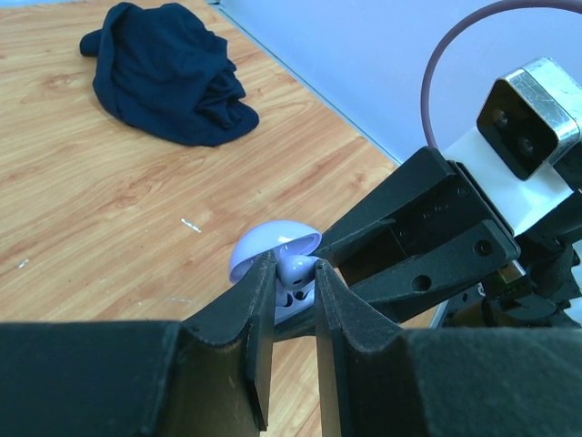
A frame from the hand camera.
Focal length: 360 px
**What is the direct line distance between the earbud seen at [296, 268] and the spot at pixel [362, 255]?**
9.4 cm

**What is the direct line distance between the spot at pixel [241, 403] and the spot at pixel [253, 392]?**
1.4 cm

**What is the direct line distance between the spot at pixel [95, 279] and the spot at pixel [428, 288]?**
29.9 cm

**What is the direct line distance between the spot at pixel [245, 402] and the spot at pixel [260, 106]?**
55.7 cm

